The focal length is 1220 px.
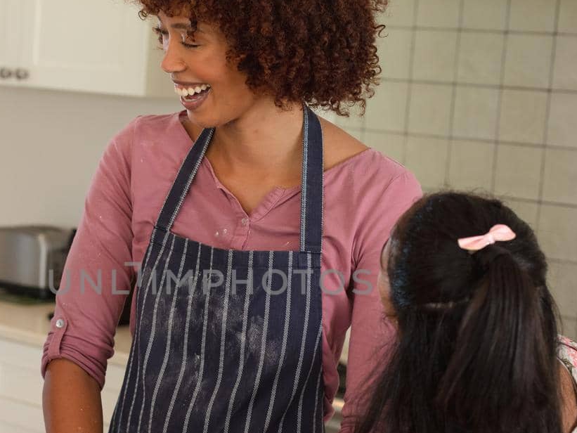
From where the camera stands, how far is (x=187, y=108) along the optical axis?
143cm

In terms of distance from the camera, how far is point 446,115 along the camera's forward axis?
2989mm

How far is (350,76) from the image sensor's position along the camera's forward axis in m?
1.46

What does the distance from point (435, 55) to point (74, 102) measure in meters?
1.15

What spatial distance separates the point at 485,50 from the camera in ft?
9.54

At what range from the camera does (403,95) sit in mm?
3052

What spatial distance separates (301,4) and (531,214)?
1.61m

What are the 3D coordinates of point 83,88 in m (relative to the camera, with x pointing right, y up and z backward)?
(-0.53, 0.33, -3.15)

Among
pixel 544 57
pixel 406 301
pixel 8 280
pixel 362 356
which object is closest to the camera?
pixel 406 301

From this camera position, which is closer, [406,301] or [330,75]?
[406,301]

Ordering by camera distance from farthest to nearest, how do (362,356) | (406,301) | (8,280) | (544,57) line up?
(8,280) → (544,57) → (362,356) → (406,301)

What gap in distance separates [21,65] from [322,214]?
6.58ft

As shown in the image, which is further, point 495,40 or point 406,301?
point 495,40

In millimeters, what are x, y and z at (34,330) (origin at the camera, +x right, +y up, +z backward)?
(-631, -281, -2980)

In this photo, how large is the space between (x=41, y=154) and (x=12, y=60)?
448 mm

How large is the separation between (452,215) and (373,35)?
43 centimetres

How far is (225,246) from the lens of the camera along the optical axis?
58.4 inches

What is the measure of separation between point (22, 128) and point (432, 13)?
1.37m

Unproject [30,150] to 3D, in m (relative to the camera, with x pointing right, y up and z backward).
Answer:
(-0.78, 0.20, -3.68)

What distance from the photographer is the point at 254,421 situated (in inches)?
57.3

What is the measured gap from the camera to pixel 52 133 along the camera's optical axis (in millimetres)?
3629

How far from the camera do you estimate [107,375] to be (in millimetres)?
2838
